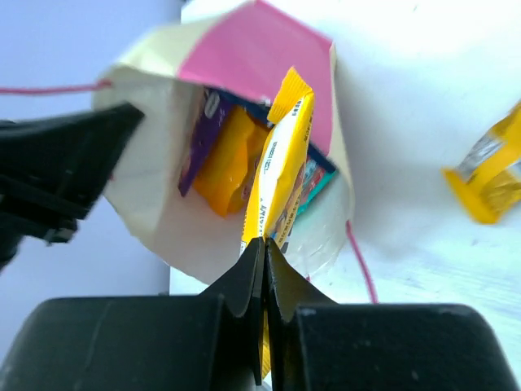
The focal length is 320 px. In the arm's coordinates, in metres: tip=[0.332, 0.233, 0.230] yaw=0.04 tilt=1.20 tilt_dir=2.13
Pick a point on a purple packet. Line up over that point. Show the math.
Purple packet: at (200, 140)
Where the gripper would land: (456, 230)
Offset right in the picture ≈ -0.171 m
Offset up in the picture ≈ 0.089 m
Picture right, in the arm's axes = (cos(yaw), sin(yaw)) = (cos(0.04), sin(0.04)) = (0.999, 0.040)
Picture up, in the arm's axes = (-sin(yaw), cos(yaw)) = (-0.040, 0.999)
Move = offset right × picture right + offset up × picture up = -0.171 × (0.999, 0.040) + 0.089 × (-0.040, 0.999) = (-0.174, 0.082) m
Target = tip + move = (0.332, 0.233) + (-0.174, 0.082) = (0.158, 0.315) m
Length of the move = √((-0.174)² + 0.082²) = 0.192 m
Lined up already (within 0.02 m)? 0.192 ≥ 0.02, so no
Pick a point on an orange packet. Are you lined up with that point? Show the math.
Orange packet: at (229, 161)
Where the gripper would land: (456, 230)
Offset right in the picture ≈ -0.157 m
Offset up in the picture ≈ 0.069 m
Picture right, in the arm's axes = (cos(yaw), sin(yaw)) = (cos(0.04), sin(0.04)) = (0.999, 0.040)
Picture up, in the arm's axes = (-sin(yaw), cos(yaw)) = (-0.040, 0.999)
Move = offset right × picture right + offset up × picture up = -0.157 × (0.999, 0.040) + 0.069 × (-0.040, 0.999) = (-0.160, 0.063) m
Target = tip + move = (0.332, 0.233) + (-0.160, 0.063) = (0.172, 0.296) m
Length of the move = √((-0.160)² + 0.063²) = 0.172 m
Lined up (within 0.02 m)? 0.172 ≥ 0.02, so no
